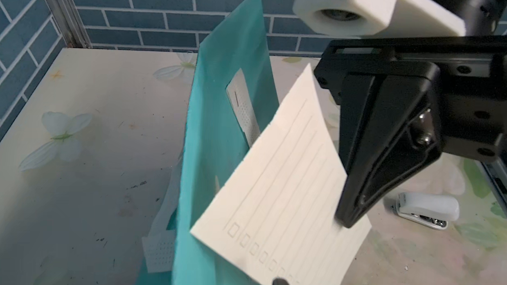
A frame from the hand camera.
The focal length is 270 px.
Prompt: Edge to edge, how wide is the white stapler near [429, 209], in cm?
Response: The white stapler near [429, 209]: about 3.9 cm.

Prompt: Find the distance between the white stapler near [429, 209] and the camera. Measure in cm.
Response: The depth is 32.9 cm.

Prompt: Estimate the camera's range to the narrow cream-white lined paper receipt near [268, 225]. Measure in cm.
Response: Roughly 11.8 cm.

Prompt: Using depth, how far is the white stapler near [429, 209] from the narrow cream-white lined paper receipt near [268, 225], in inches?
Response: Around 12.3 in.

